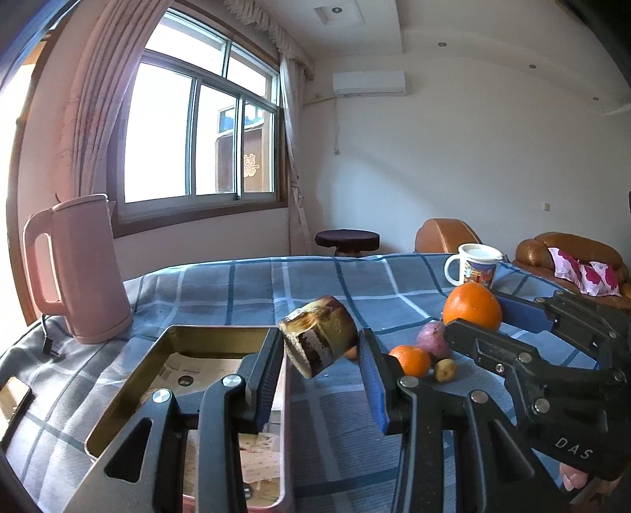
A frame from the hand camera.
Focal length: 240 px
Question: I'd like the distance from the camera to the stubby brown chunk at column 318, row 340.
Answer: The stubby brown chunk at column 318, row 340 sits about 10.5 centimetres away.

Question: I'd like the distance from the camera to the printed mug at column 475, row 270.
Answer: The printed mug at column 475, row 270 sits about 40.3 centimetres away.

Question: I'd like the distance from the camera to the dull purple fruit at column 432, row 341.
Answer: The dull purple fruit at column 432, row 341 sits about 23.9 centimetres away.

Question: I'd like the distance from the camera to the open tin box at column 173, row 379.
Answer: The open tin box at column 173, row 379 sits about 21.7 centimetres away.

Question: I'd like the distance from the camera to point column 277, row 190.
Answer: Point column 277, row 190 sits about 235.8 centimetres away.

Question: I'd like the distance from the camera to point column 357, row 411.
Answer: Point column 357, row 411 sits about 19.4 centimetres away.

